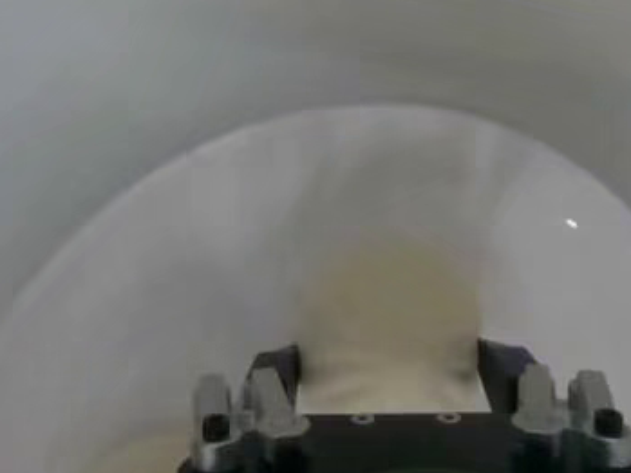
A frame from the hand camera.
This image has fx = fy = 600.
From where the picture was taken, the steamed baozi at pixel x=387, y=322 is about 24.1cm away.
Relative to the camera, the point at x=105, y=130 sits at a depth of 22.6cm.
The camera's distance to the point at x=113, y=342 comes out to 21.7cm.
The actual distance between the point at x=113, y=342 and the steamed baozi at pixel x=387, y=322 is close to 10.3cm.
The camera is separated from the point at x=301, y=58 by 23.9cm.
The estimated depth of the point at x=367, y=242 from the camera is 23.7cm.
Judging by eye, the point at x=313, y=325 is 24.3cm from the camera.
